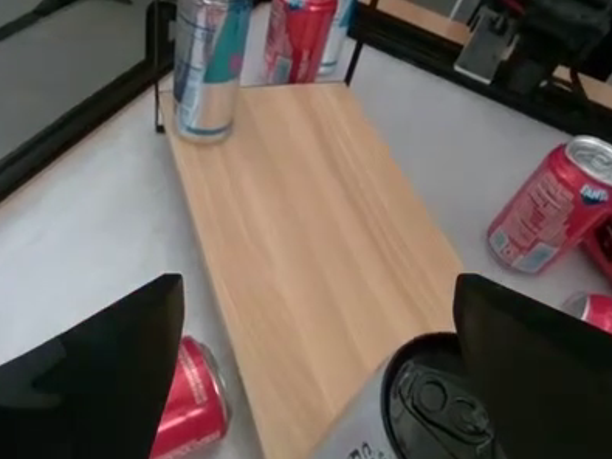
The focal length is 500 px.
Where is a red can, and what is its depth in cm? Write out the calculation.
Pixel: (572, 193)
Edges: (530, 175), (587, 232)
Size in pixels = sqrt((587 - 530)**2 + (232 - 175)**2) = 81 px
Real size ~ 6.2 cm
Depth = focal length * real size / size in pixels = 500 * 6.2 / 81 = 38.3 cm
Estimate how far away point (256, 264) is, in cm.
36.3
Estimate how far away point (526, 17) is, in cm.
57.3
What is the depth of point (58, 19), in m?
2.082
